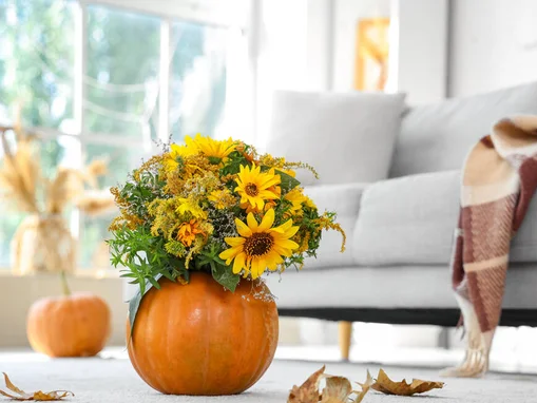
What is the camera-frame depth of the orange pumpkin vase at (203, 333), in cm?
135.2
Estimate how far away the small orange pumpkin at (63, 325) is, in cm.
282.2
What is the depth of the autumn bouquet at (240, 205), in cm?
134.4
